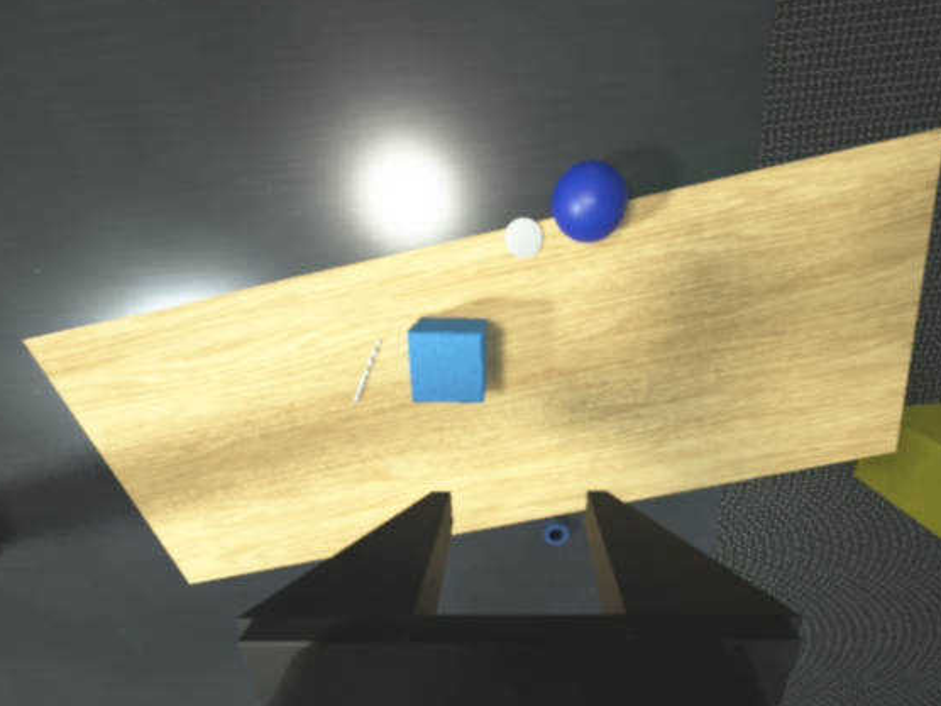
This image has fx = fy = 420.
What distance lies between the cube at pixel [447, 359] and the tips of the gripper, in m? The fingertips are 0.145 meters from the cube at pixel [447, 359].
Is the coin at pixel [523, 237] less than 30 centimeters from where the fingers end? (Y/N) Y
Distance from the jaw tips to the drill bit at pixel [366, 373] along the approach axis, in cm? Looks like 18.0 centimeters.
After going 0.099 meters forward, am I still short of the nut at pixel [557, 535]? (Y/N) Y
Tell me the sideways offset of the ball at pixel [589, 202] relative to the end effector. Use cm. Just about 3.7 centimeters right.
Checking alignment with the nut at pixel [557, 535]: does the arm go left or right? I'd say right.
